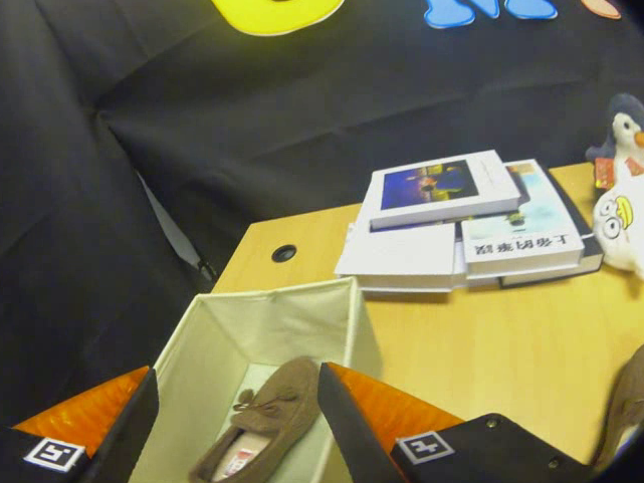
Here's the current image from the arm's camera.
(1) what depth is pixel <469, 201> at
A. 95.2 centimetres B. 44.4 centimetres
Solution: B. 44.4 centimetres
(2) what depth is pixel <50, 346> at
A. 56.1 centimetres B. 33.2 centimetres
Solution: A. 56.1 centimetres
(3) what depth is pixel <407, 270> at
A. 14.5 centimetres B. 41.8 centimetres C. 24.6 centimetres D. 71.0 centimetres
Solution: B. 41.8 centimetres
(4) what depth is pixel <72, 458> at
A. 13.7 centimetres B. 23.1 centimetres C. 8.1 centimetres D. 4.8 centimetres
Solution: D. 4.8 centimetres
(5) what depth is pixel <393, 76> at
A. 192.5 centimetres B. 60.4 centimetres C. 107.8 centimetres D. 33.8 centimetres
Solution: B. 60.4 centimetres
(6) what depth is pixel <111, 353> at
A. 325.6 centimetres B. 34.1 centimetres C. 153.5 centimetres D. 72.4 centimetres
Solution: D. 72.4 centimetres
